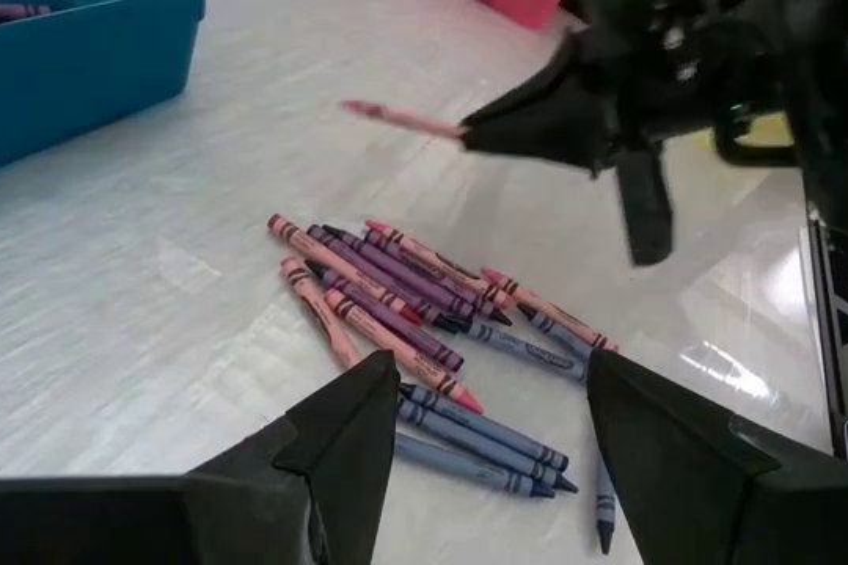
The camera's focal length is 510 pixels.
Which direction and how far sideways to align the fingertips with the pink crayon near [526, 297]?
Estimate: 3.5 centimeters right.
The blue-grey paper-wrapped crayon near [415, 449] sits on which side of the fingers, left or right?
left
what's the forward distance to the pink-red crayon near [344, 306] from the fingertips along the tool axis
Estimated 11.9 centimeters.
Left or right of the claw is the pink-red crayon near [344, 306]?
Easy: left.
